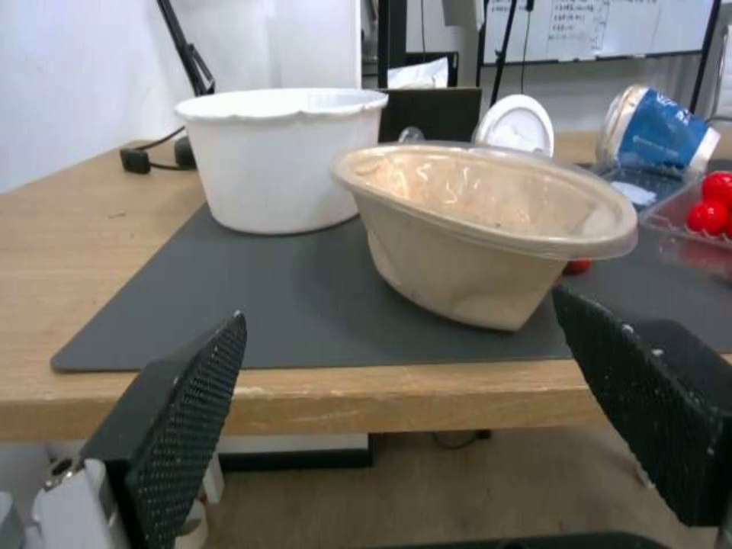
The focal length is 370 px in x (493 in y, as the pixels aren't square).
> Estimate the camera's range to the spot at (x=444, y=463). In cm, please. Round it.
110
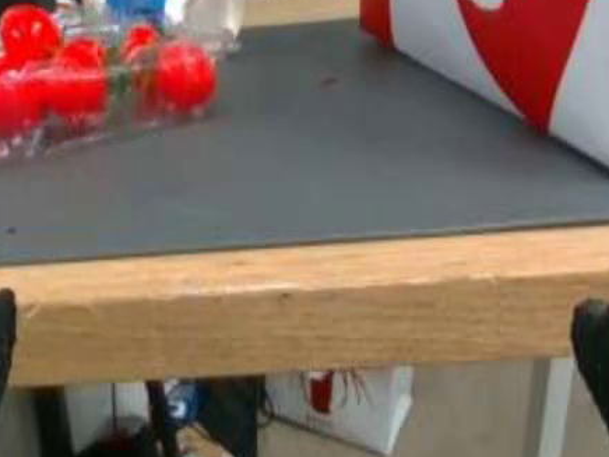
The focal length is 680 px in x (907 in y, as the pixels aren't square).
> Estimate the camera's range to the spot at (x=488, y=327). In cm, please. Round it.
19
